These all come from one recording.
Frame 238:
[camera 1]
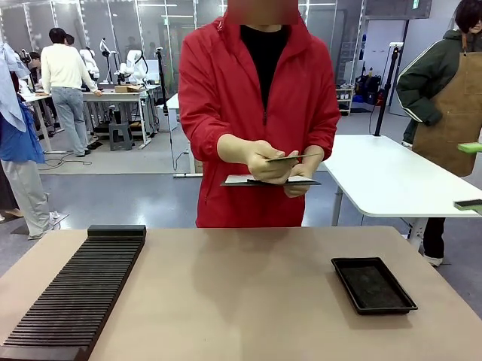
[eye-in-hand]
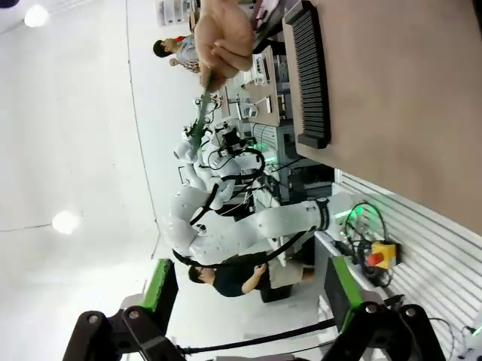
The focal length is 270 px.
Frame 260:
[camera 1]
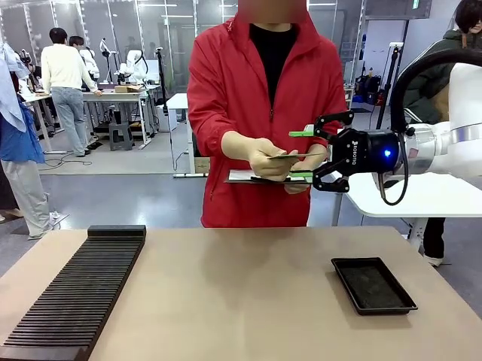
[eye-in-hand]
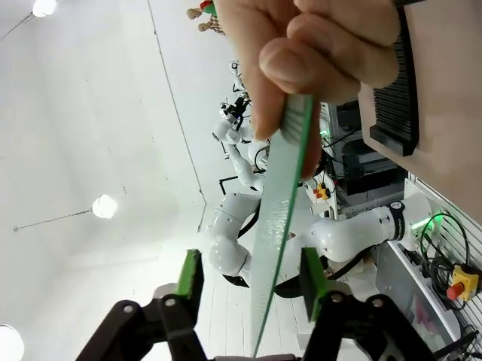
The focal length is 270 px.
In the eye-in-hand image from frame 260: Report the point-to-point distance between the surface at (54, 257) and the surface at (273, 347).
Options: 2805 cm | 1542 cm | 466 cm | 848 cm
466 cm
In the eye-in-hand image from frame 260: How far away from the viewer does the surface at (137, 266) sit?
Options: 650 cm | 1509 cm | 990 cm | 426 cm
426 cm
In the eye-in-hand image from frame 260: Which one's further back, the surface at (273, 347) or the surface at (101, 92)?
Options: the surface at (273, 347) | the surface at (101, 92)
the surface at (101, 92)
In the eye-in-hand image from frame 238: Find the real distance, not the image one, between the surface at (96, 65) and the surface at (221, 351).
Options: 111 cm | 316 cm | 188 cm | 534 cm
534 cm
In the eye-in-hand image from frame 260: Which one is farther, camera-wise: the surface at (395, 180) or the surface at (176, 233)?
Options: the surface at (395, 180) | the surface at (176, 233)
the surface at (176, 233)
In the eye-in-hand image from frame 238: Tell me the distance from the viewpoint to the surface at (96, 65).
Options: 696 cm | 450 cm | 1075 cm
450 cm
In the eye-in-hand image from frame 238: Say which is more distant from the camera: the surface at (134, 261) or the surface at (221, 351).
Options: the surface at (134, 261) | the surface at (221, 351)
the surface at (134, 261)
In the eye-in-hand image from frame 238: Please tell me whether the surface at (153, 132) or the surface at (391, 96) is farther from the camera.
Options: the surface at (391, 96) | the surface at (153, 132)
the surface at (153, 132)
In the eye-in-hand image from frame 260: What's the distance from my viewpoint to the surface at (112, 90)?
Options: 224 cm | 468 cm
468 cm
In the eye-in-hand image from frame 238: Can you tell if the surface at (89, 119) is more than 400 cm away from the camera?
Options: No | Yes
Yes
